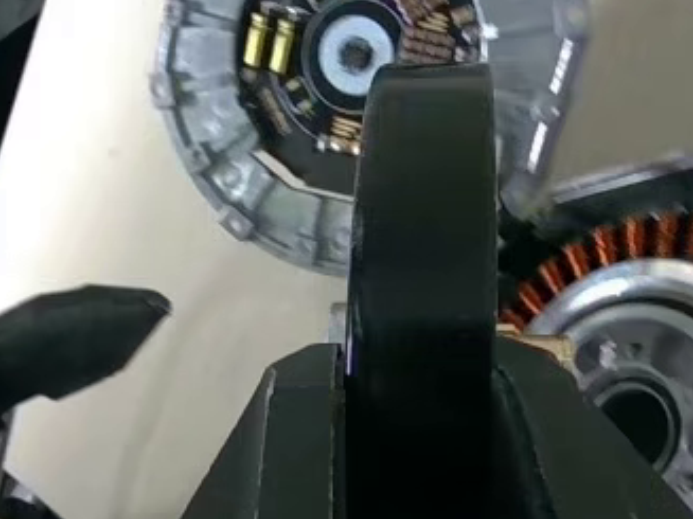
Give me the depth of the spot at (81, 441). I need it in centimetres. Roughly 35.1 cm.
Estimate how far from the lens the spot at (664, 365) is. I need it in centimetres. Maybe 14.0 cm.
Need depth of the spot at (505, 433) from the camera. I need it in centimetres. It's roughly 7.6 cm from the lens.
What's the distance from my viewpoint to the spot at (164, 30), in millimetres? That's 178 mm.
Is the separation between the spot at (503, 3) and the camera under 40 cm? Yep
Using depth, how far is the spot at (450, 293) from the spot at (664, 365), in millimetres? Just about 75 mm.
